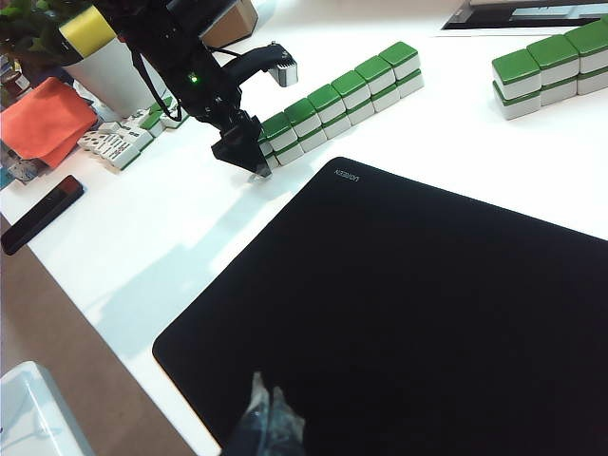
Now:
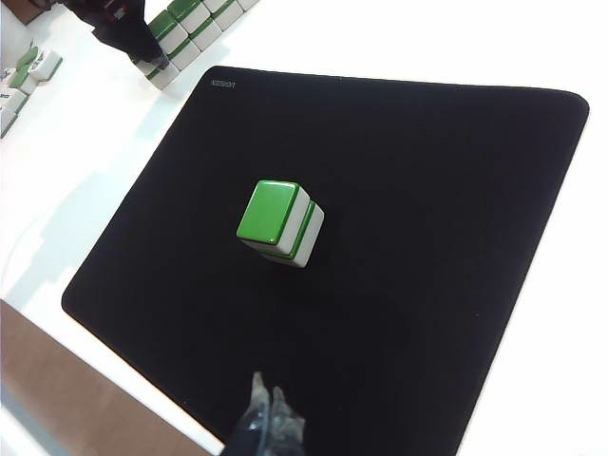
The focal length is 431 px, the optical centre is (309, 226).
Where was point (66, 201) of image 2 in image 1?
[173, 247]
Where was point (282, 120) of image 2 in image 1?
[403, 225]
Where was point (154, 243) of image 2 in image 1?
[255, 313]
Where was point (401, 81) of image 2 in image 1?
[535, 219]
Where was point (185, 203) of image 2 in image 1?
[292, 282]
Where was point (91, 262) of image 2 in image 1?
[189, 314]
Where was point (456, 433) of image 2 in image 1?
out of view
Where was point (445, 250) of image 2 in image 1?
[572, 412]
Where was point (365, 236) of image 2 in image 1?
[482, 371]
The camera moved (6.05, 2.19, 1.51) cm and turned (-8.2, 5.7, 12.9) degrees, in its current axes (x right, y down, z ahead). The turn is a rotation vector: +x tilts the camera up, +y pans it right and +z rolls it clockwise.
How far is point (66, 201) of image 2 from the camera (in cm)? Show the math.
In image 1: (173, 247)
Lens distortion: small
With the camera's turn undone = (173, 247) rotated by (8.2, -5.7, -12.9) degrees = (126, 221)
Shift in x = 126 - 66 = 60 px
Pixels from centre = 126 - 309 = -183 px
Depth = (focal length * move right - pixels from centre * move ahead) / shift = (431 * 6.05 - (-183) * 1.51) / 60 = (2607.55 - (-276.33)) / 60 = 2883.88 / 60 = 48.1 cm
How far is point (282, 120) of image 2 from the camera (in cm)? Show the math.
In image 1: (403, 225)
Lens distortion: small
With the camera's turn undone = (403, 225) rotated by (8.2, -5.7, -12.9) degrees = (351, 148)
Shift in x = 351 - 282 = 69 px
Pixels from centre = 351 - 309 = 42 px
Depth = (focal length * move right - pixels from centre * move ahead) / shift = (431 * 6.05 - 42 * 1.51) / 69 = (2607.55 - 63.42) / 69 = 2544.13 / 69 = 36.9 cm
